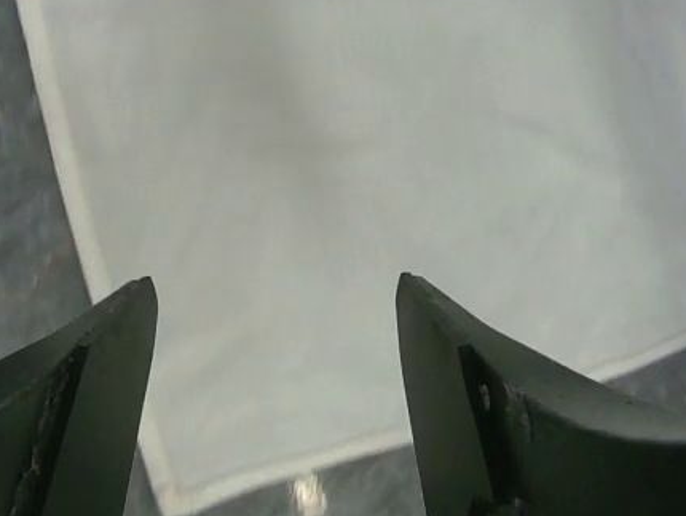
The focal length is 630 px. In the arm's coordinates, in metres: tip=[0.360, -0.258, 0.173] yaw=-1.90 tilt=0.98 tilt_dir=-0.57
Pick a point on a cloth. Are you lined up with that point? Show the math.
Cloth: pixel (342, 59)
Where the gripper would land, going straight down: (167, 273)
Gap right in the image: about 0.090 m
Gap up in the image: about 0.110 m
Image right, in the arm's axes = (cos(yaw), sin(yaw)) = (cos(-1.90), sin(-1.90)) = (-0.323, -0.946)
Image up, in the arm's axes = (-sin(yaw), cos(yaw)) = (0.946, -0.323)
Move = gap right * image right + gap up * image up = 0.090 * (-0.323, -0.946) + 0.110 * (0.946, -0.323) = (0.075, -0.121) m
Goal = tip + move = (0.360, -0.258) + (0.075, -0.121) = (0.435, -0.379) m
Distance to move = sqrt(0.075^2 + (-0.121)^2) = 0.142 m
Lined up (within 0.02 m)? 0.142 >= 0.02, so no
